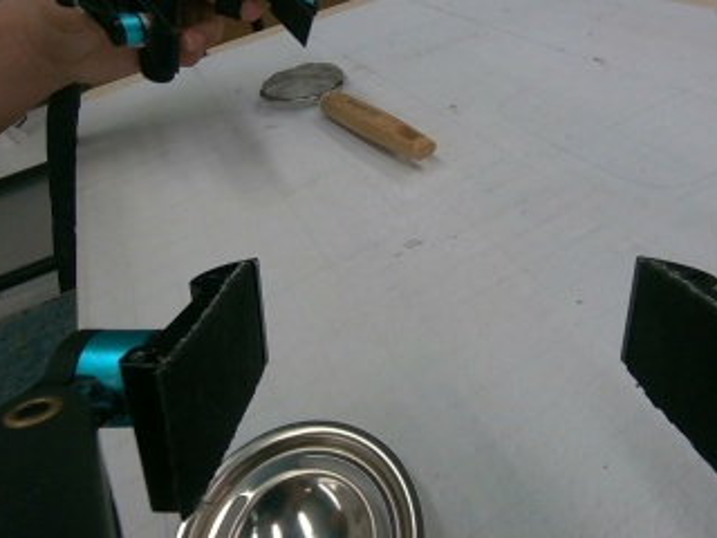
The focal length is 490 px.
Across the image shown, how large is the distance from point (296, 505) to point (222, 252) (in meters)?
0.156

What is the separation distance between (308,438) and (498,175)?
179mm

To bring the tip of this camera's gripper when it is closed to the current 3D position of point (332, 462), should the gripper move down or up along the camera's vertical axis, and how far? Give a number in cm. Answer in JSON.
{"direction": "down", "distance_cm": 5.5}

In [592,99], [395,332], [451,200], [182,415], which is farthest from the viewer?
[592,99]

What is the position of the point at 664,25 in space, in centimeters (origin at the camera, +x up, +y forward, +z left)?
(19.6, 37.1, -24.6)

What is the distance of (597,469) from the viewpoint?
14.5cm

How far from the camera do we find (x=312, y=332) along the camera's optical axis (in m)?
0.213

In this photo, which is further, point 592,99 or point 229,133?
point 229,133

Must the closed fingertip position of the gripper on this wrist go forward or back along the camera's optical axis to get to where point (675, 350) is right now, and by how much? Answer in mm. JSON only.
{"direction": "back", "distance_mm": 30}

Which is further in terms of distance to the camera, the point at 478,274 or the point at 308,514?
the point at 478,274

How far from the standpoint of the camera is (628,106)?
29.4 centimetres

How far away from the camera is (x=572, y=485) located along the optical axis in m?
0.144

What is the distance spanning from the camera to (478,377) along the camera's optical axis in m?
0.179

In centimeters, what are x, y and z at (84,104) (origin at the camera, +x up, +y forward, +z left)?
(16.5, 50.4, 27.2)

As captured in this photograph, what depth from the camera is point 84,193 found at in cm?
35.8

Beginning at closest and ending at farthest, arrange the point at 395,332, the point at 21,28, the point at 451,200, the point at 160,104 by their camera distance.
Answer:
the point at 395,332 < the point at 451,200 < the point at 21,28 < the point at 160,104

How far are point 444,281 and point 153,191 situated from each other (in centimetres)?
22.2

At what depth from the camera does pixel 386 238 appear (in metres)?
0.250

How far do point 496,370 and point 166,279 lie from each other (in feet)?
0.583

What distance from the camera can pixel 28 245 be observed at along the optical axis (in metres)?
1.635

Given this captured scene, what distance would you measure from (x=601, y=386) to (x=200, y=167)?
294 millimetres

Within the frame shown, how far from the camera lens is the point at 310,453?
159 millimetres

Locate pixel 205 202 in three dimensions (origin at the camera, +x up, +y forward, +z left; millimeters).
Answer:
(42, 315, 96)

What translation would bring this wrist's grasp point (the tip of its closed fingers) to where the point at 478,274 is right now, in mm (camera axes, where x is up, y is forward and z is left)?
(4, 106, -37)

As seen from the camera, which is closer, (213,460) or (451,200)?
(213,460)

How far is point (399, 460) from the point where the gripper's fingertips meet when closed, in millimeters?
65

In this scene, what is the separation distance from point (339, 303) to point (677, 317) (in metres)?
0.156
